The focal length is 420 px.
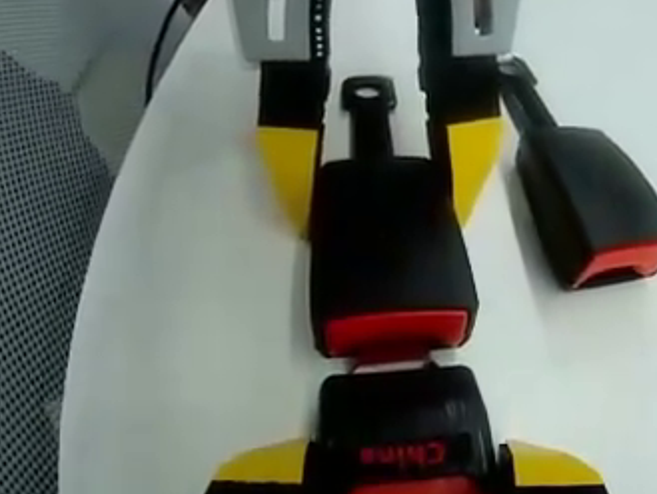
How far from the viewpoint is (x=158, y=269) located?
0.590 ft

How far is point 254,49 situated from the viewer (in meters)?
0.126

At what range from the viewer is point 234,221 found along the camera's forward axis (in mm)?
191

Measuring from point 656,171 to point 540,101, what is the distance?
0.253 feet

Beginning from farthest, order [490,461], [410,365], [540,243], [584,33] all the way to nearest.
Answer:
1. [584,33]
2. [540,243]
3. [410,365]
4. [490,461]

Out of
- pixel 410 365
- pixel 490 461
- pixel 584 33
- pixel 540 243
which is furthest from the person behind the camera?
pixel 584 33

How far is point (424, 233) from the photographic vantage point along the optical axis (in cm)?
13.7

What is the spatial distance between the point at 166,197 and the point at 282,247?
0.232ft

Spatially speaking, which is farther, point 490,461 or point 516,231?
point 516,231

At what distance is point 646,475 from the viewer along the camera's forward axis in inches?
4.42

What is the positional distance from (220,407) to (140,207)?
11.1 centimetres

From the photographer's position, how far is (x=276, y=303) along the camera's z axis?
0.548ft

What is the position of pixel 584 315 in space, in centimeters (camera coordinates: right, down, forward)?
(10.6, 2.8, 15.2)

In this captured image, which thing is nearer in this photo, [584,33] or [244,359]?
[244,359]

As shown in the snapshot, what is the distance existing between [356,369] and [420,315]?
0.031 meters

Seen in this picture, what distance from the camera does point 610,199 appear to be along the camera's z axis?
0.447ft

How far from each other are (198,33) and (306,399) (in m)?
0.281

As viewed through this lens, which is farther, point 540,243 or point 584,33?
point 584,33

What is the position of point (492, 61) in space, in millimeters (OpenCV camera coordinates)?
(54, -65, 128)

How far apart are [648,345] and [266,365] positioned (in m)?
0.161

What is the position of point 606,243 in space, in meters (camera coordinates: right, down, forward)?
(0.097, -0.003, 0.127)

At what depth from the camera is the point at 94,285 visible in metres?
0.178

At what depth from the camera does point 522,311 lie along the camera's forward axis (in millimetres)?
156
